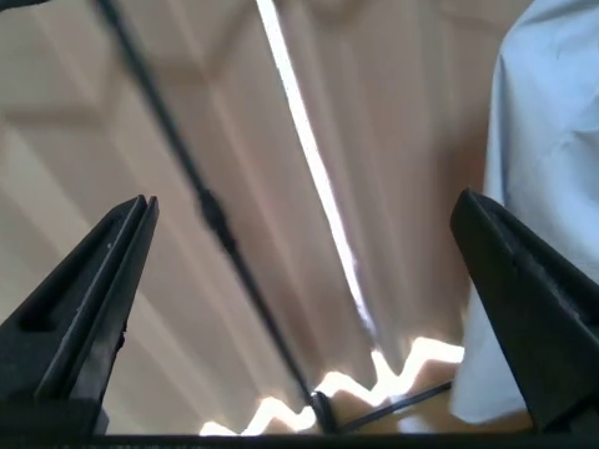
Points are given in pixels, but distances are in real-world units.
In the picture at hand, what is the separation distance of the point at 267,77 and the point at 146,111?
18.4cm

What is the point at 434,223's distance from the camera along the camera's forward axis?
2.824 feet

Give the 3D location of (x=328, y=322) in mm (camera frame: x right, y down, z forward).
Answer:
(68, 235, 987)

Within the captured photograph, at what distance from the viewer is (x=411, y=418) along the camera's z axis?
1.064 metres

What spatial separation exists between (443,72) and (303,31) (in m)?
0.253

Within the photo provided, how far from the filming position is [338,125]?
26.23 inches

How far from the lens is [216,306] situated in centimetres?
88.9

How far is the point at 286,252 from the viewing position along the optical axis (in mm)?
859

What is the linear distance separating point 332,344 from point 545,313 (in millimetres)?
979

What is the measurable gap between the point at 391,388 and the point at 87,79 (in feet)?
3.328

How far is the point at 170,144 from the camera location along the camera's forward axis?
45.9cm

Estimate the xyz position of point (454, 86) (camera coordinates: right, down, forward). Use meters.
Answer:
(0.256, -0.229, 0.692)

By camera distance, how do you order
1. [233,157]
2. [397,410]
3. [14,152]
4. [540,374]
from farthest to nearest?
[397,410] → [233,157] → [14,152] → [540,374]

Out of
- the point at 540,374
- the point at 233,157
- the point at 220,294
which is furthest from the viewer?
the point at 220,294

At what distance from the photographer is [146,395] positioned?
3.294ft

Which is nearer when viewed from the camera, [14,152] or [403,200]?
[14,152]

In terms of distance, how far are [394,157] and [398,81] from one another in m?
0.136

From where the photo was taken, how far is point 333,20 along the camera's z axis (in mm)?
589

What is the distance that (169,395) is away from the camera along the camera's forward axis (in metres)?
1.046

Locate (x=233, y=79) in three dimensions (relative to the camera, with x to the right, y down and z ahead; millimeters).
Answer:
(-102, -224, 622)

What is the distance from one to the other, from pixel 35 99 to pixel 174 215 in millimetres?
278

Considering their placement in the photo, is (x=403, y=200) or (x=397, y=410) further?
(x=397, y=410)

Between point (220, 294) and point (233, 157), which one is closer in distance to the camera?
point (233, 157)
